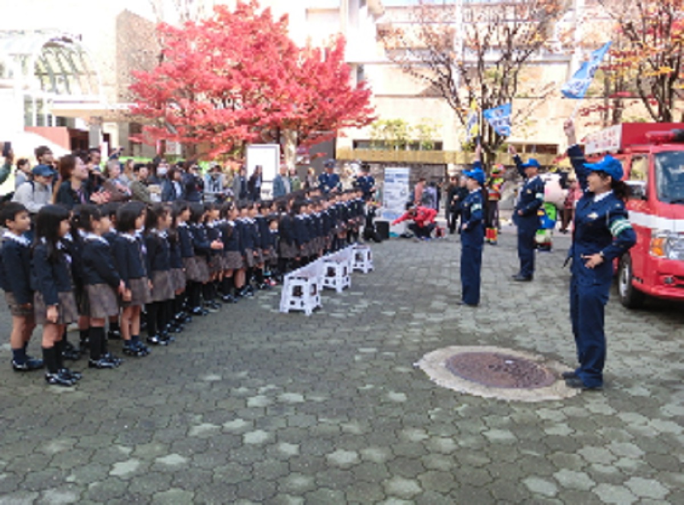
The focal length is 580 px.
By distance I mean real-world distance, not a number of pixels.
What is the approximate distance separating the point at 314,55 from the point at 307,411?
1602 centimetres

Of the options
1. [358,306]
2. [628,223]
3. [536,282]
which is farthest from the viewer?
[536,282]

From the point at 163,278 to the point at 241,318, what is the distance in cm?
142

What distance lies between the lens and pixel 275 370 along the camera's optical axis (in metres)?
5.45

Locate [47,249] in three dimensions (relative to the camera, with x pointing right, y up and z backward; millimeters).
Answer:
(-2442, 26, -4793)

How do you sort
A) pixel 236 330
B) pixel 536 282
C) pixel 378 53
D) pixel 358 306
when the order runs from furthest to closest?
pixel 378 53 → pixel 536 282 → pixel 358 306 → pixel 236 330

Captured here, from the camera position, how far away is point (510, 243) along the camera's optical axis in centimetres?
1530

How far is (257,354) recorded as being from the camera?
589 centimetres

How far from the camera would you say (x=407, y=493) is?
3482 millimetres

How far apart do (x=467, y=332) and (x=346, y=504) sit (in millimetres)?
3889

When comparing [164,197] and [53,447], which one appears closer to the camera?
[53,447]

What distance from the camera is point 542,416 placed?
4.59m

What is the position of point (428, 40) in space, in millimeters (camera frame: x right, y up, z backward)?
(2917, 7172, -19516)

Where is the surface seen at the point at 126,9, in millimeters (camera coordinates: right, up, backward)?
(-10671, 12025, -28578)

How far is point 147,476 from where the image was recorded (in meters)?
3.59

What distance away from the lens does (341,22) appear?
30.1 metres

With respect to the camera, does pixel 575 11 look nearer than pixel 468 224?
No

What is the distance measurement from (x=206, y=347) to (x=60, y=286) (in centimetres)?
167

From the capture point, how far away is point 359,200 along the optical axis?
14.2 metres

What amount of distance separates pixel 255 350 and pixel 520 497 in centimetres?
324

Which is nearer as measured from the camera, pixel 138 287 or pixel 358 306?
pixel 138 287

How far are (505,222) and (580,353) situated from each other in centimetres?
1642

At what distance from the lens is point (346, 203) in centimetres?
1294
